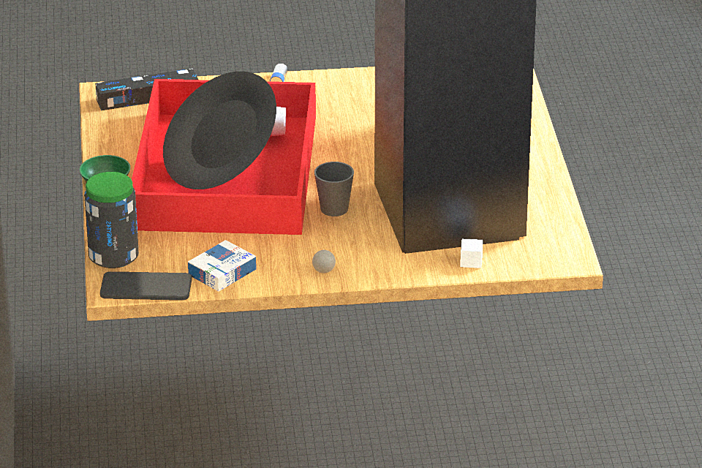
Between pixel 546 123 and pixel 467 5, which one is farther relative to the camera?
pixel 546 123

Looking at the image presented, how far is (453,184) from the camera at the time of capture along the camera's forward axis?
14.074 ft

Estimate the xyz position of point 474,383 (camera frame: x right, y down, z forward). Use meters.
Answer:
(0.252, 0.304, 5.131)

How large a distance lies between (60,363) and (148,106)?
2.606 feet

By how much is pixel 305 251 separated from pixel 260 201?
0.380 feet

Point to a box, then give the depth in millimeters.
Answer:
(134,89), 4748 millimeters

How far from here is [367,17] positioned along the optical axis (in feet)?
21.079

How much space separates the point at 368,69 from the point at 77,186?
3.664 ft

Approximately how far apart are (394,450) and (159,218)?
2.725 ft

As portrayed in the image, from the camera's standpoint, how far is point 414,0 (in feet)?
13.381

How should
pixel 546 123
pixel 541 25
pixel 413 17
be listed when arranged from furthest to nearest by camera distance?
pixel 541 25
pixel 546 123
pixel 413 17

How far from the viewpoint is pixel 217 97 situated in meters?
4.539

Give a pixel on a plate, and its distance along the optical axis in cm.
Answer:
(219, 130), 450.3 cm

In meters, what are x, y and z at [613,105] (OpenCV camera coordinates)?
(0.630, -0.308, 6.056)

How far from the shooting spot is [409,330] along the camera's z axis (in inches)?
208.05

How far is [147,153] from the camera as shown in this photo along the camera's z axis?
455.6 centimetres

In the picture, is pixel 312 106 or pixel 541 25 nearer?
pixel 312 106

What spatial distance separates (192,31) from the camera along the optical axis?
6.366 meters

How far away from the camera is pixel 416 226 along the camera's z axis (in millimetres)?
4321
